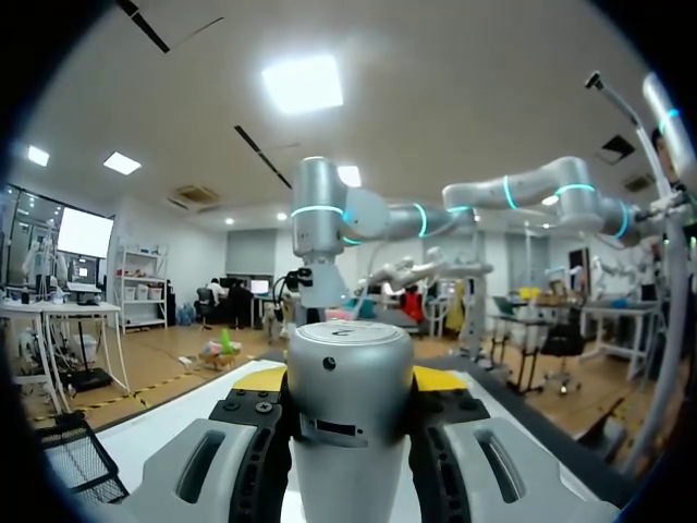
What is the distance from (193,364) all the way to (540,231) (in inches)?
256.77

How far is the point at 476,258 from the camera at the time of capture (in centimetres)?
194.9

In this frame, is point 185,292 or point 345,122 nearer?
point 345,122

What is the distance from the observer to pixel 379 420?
69 millimetres

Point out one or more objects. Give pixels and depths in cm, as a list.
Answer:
- probe (349, 398): 6.8 cm

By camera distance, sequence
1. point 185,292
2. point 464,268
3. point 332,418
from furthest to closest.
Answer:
point 185,292, point 464,268, point 332,418

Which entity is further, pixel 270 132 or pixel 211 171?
pixel 211 171

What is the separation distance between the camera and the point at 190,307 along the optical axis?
13.863 feet

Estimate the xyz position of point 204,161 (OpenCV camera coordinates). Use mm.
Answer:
(-2061, -1482, 2439)

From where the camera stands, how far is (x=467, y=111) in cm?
166.1

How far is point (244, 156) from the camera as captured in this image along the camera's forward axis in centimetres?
251.2

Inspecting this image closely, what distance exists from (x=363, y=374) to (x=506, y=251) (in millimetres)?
5848

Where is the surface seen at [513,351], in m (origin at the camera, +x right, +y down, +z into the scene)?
(2.349, 1.209, 2.647)

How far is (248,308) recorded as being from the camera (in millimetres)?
4704

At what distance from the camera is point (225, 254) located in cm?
514.1

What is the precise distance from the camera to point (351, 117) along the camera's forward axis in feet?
6.422

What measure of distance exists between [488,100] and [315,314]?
2.333m

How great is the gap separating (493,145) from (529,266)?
2.933 m
